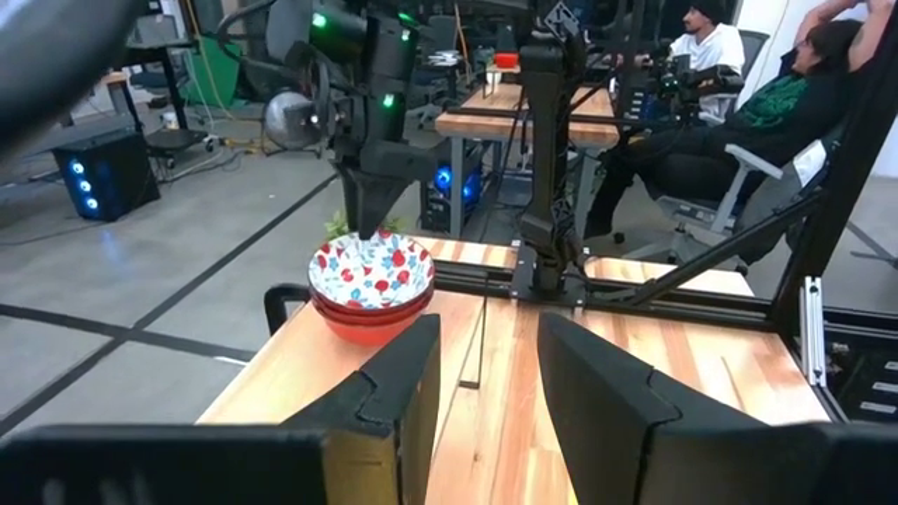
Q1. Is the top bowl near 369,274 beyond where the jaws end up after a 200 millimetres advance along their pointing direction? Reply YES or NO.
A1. YES.

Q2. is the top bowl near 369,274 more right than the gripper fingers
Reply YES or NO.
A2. NO.

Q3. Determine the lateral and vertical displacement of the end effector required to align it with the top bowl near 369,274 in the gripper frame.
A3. 99 millimetres to the left, 127 millimetres down.

